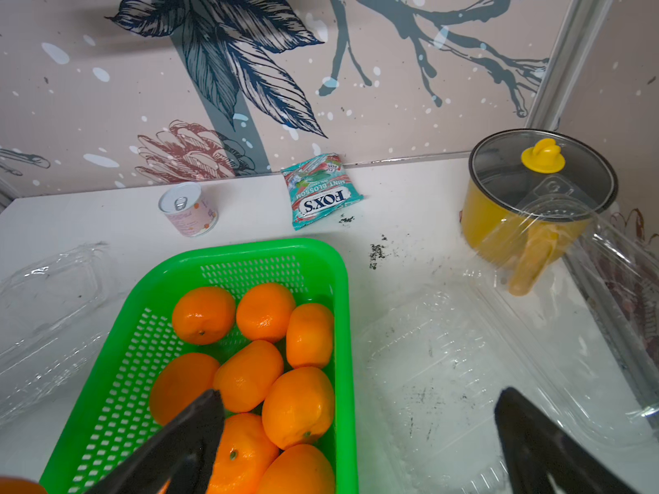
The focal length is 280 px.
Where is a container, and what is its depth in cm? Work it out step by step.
Location: (524, 163)
Edge pixels: (474, 148), (573, 240)
Size in pixels = √((573 - 474)² + (240 - 148)²) = 135 px
Real size ≈ 16.8 cm
Distance from the camera = focal length × real size / size in pixels = 280 × 16.8 / 135 = 34.8 cm
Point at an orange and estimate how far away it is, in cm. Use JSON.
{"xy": [299, 400], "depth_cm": 27.2}
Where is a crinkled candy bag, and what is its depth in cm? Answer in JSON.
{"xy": [321, 189], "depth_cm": 51.7}
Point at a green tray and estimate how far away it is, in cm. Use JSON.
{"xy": [110, 424], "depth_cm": 27.8}
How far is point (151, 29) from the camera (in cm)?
45.0
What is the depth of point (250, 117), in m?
0.559
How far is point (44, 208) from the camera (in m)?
0.609
